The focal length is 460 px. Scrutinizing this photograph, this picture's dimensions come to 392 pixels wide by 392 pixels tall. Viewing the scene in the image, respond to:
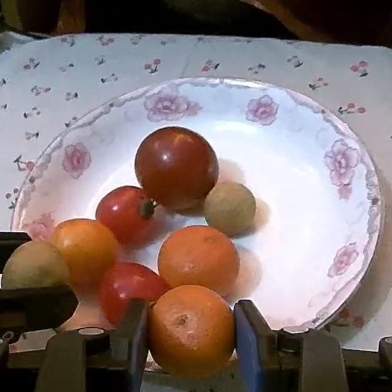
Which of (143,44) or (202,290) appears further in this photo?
(143,44)

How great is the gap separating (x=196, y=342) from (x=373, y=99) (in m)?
0.234

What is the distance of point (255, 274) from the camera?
0.219 metres

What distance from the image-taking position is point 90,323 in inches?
7.96

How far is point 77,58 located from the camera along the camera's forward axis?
37.9 centimetres

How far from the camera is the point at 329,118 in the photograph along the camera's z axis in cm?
24.6

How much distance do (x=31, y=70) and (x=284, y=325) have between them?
305 millimetres

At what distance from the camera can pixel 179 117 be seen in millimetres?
286

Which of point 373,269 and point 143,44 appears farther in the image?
point 143,44

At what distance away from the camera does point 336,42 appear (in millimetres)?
383

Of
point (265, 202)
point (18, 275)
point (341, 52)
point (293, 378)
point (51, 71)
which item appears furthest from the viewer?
point (51, 71)

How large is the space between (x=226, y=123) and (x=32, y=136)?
13.9 cm

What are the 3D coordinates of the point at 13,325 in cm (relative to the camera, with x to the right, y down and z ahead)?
(-6.0, 4.3, 14.2)

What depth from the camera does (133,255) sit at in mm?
234

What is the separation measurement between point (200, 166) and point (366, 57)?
0.181 metres

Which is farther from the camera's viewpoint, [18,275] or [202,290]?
[18,275]

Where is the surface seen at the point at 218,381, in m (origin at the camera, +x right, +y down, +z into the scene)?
(0.010, 0.080, 0.193)

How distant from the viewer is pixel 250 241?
0.764ft

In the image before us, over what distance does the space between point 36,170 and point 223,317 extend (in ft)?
0.510

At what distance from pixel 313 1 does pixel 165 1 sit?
162mm

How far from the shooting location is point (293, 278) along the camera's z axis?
212mm

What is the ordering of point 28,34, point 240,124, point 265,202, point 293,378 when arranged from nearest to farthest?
point 293,378, point 265,202, point 240,124, point 28,34

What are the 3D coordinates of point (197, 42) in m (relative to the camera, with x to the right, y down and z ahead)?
(0.001, -0.126, 0.371)
